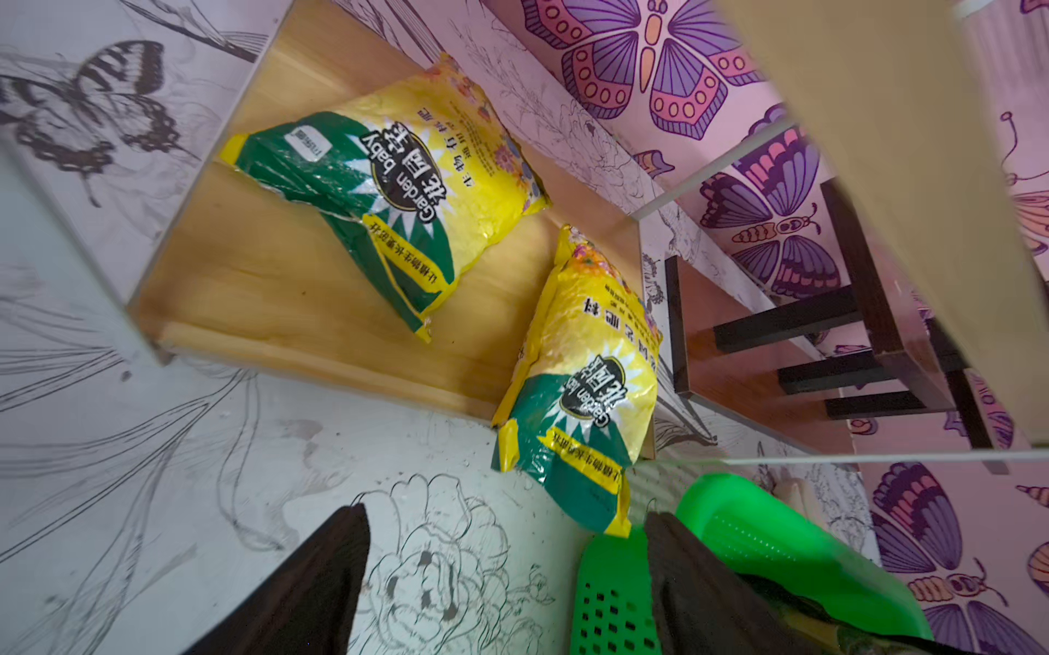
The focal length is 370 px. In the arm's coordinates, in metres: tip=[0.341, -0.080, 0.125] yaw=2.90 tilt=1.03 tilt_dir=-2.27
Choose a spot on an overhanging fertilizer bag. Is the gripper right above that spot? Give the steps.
Overhanging fertilizer bag: at (580, 397)
Where the gripper would land: (371, 512)
Gap right in the picture ≈ 0.070 m
Gap up in the picture ≈ 0.048 m
Picture right, in the arm's axes = (cos(yaw), sin(yaw)) = (cos(2.90), sin(2.90)) = (-0.971, 0.239)
Picture up, in the arm's axes = (-sin(yaw), cos(yaw)) = (-0.239, -0.971)
Move = gap right × picture right + gap up × picture up = 0.070 × (-0.971, 0.239) + 0.048 × (-0.239, -0.971) = (-0.079, -0.030) m
New position = tip + move = (0.341, -0.080) + (-0.079, -0.030) = (0.262, -0.110) m
Length of the move = √((-0.079)² + (-0.030)²) = 0.085 m
Lined up (within 0.02 m)? 0.085 ≥ 0.02, so no
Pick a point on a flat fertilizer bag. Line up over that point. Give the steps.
Flat fertilizer bag: at (386, 208)
Where the gripper would land: (371, 512)
Gap right in the picture ≈ -0.029 m, ignoring height (the point only appears right of the landing spot because of the viewpoint)
Gap up in the picture ≈ 0.121 m
Picture right, in the arm's axes = (cos(yaw), sin(yaw)) = (cos(2.90), sin(2.90)) = (-0.971, 0.239)
Picture up, in the arm's axes = (-sin(yaw), cos(yaw)) = (-0.239, -0.971)
Move = gap right × picture right + gap up × picture up = -0.029 × (-0.971, 0.239) + 0.121 × (-0.239, -0.971) = (-0.001, -0.124) m
New position = tip + move = (0.341, -0.080) + (-0.001, -0.124) = (0.340, -0.204) m
Length of the move = √((-0.001)² + (-0.124)²) = 0.124 m
Lined up to begin with (within 0.02 m)? 0.124 ≥ 0.02, so no
